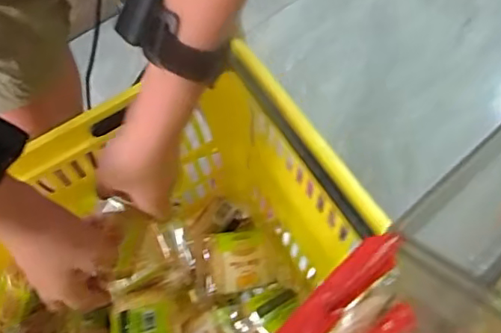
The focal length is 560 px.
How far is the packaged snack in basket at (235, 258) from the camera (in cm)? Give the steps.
Opposite edges: (206, 268), (270, 255)
True span ≈ 6.7 cm
Apparent span = √((270 − 206)² + (268 − 255)²) = 65 px
Depth = focal length × true span / apparent span = 560 × 6.7 / 65 = 57.7 cm
